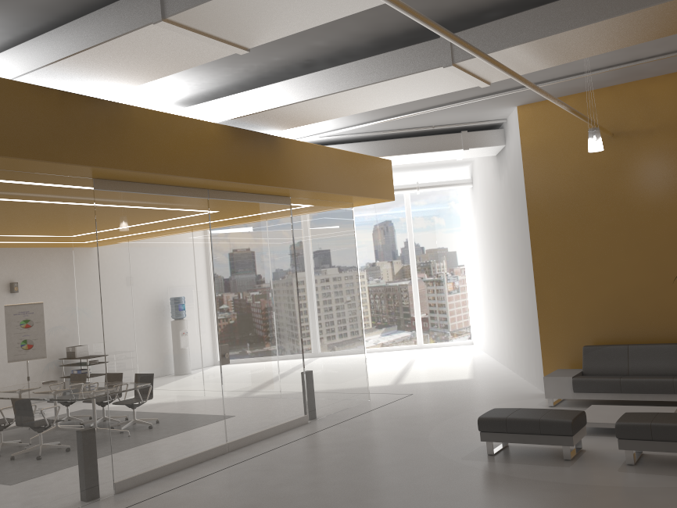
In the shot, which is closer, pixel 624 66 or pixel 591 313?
pixel 624 66

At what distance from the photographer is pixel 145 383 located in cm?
762

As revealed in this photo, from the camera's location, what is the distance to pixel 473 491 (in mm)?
6254

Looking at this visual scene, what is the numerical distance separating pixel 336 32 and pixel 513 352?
8022mm

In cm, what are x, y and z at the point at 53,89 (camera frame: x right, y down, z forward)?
(-264, -152, 640)

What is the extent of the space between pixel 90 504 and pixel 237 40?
4684mm

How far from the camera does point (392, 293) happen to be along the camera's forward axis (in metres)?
18.9

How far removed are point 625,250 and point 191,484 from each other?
6.81 metres

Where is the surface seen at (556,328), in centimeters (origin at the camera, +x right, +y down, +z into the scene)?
(333, 114, 1061)

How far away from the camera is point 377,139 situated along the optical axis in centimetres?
1256

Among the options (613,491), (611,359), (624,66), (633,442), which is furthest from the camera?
(611,359)

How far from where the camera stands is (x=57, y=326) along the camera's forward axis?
6768mm

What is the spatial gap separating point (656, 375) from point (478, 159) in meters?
7.01

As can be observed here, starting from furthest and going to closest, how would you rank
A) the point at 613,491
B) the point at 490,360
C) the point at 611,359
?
1. the point at 490,360
2. the point at 611,359
3. the point at 613,491

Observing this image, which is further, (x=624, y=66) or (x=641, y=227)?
(x=641, y=227)

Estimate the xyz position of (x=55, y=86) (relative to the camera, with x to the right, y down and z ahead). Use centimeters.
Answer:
(-275, -163, 673)

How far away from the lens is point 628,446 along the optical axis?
6605 millimetres

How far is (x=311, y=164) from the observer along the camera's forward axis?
32.2 feet

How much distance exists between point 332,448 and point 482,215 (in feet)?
27.0

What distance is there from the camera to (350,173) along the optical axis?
10684 mm

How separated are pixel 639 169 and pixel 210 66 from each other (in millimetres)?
6215

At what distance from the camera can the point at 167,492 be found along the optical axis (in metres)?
7.04

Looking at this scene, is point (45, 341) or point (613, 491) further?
point (45, 341)
